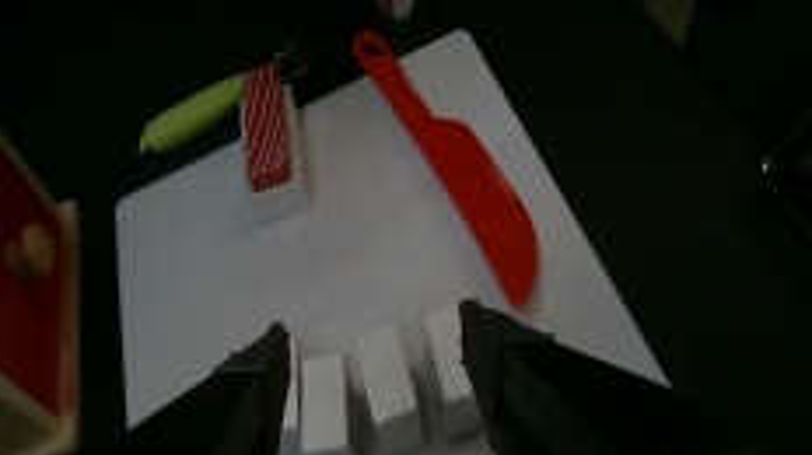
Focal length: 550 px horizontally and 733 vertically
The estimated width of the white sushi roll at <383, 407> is 2.0 cm.
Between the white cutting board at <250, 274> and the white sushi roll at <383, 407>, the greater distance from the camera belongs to the white cutting board.
